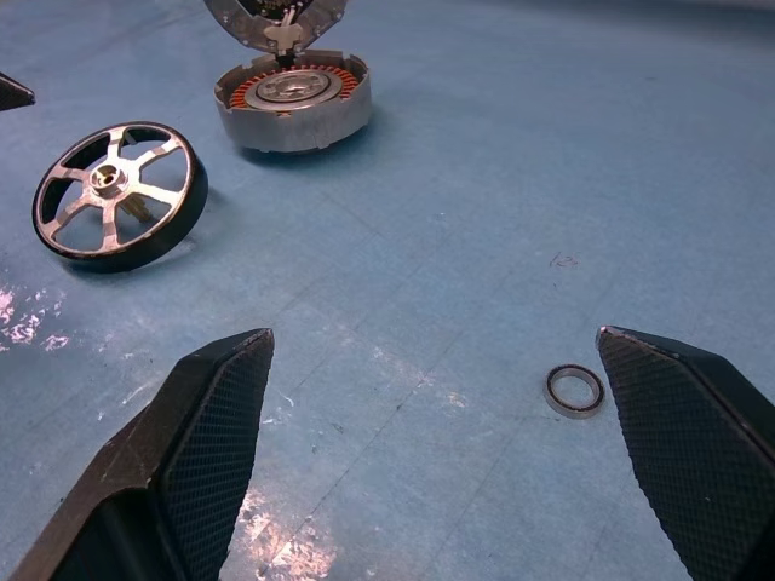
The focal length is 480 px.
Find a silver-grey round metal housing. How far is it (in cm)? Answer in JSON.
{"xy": [577, 412], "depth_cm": 16.8}
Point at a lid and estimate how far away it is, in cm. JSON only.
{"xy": [279, 27], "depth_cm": 31.1}
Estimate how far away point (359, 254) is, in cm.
23.2
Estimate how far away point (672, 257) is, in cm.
21.4
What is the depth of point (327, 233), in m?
0.245
